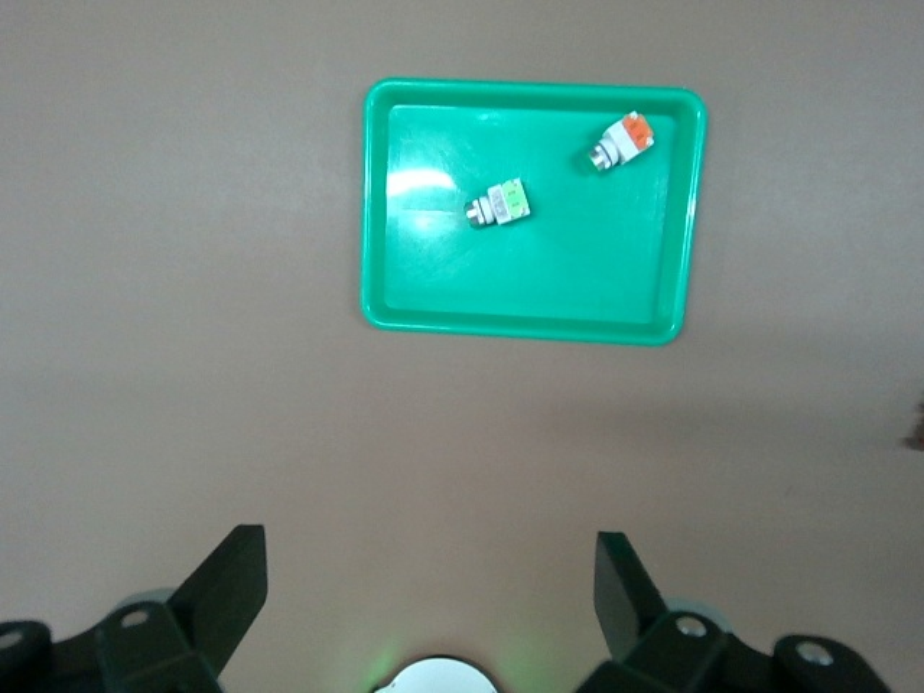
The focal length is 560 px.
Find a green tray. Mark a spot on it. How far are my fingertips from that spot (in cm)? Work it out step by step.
Where the fingertips would meet: at (431, 564), depth ≈ 16.4 cm
Green tray: at (592, 267), depth ≈ 60.0 cm
Ahead = object depth − fingertip depth = 60.0 − 16.4 = 43.6 cm
Right of the fingertips ≈ 14.5 cm
Down from the fingertips ≈ -15.3 cm
Total distance = √(ahead² + right² + down²) = √(43.6² + 14.5² + (-15.3)²) = 48.4 cm
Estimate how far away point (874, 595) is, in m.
0.647
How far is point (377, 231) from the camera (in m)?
0.597
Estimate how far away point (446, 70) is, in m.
0.572
